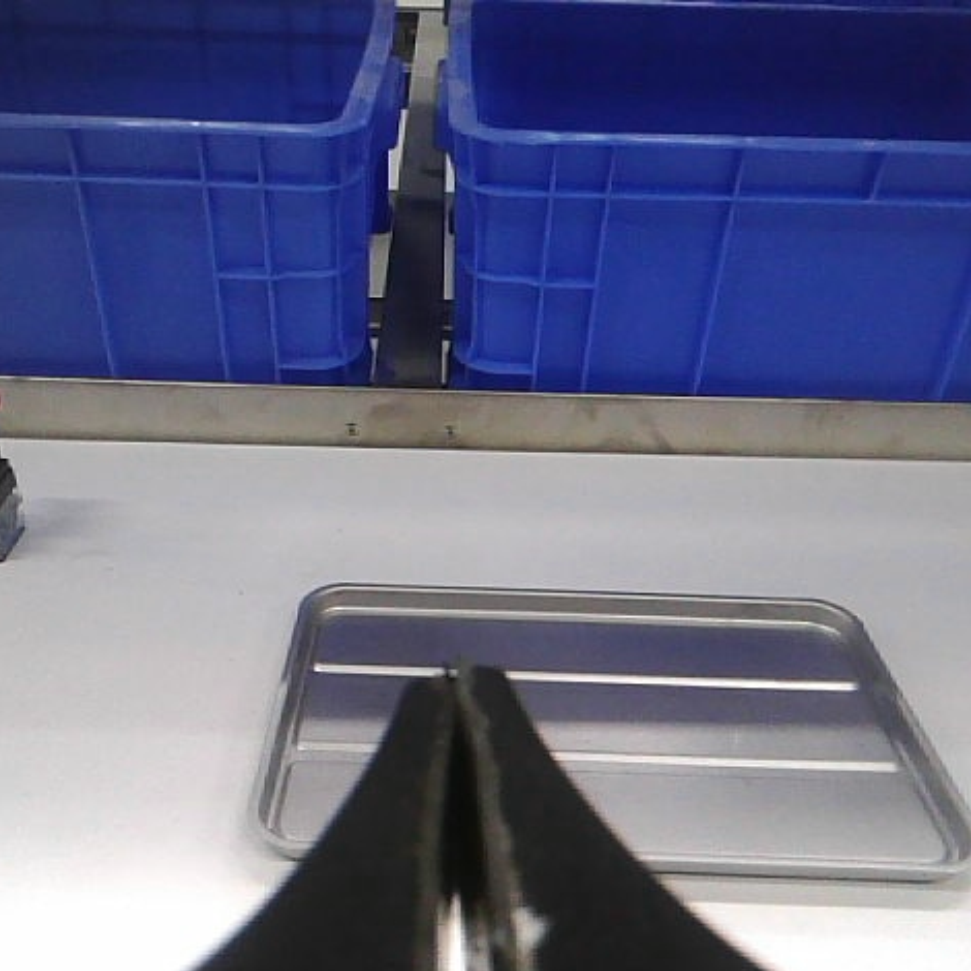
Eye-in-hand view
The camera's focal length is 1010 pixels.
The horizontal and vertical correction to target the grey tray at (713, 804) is 9 cm to the right and 16 cm down.
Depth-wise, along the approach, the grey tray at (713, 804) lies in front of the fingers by 19 cm.
